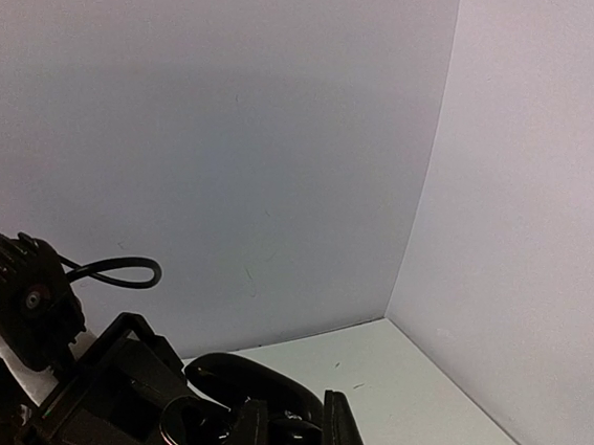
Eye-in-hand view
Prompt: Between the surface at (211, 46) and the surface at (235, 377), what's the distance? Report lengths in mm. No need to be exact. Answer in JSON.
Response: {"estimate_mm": 436}

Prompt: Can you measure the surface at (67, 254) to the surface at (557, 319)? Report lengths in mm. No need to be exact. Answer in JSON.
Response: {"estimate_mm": 756}

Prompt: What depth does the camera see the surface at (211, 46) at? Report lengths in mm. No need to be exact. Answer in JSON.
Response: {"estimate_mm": 430}

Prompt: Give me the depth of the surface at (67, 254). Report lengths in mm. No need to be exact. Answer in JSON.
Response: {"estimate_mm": 450}

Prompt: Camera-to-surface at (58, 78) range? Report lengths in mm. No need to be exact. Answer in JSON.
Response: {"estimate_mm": 356}

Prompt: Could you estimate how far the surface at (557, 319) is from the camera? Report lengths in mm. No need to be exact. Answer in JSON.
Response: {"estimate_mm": 455}

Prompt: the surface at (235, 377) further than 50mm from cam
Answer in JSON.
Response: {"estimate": true}

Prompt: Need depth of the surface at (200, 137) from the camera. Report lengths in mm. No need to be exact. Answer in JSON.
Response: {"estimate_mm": 478}

